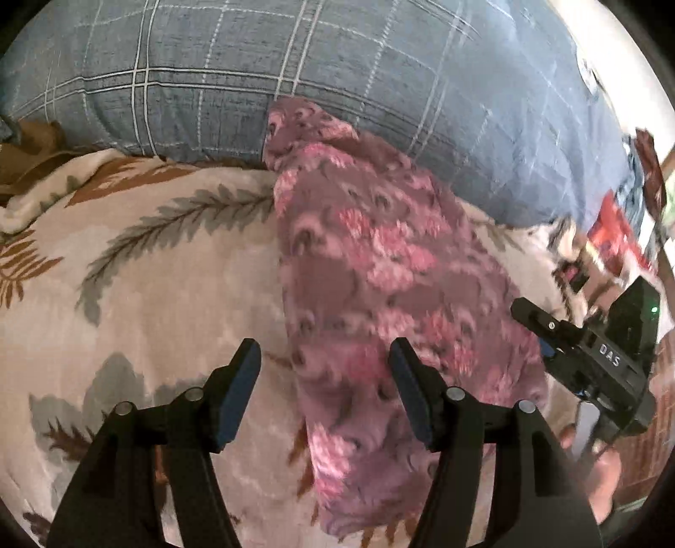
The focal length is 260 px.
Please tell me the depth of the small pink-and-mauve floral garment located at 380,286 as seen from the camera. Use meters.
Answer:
0.142
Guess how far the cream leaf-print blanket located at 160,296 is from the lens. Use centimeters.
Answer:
14.0
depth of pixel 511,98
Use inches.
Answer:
8.1
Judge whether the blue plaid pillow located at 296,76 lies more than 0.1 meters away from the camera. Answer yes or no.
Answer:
Yes
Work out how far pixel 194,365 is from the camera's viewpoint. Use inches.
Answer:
5.0
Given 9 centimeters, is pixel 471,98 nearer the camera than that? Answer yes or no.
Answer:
No
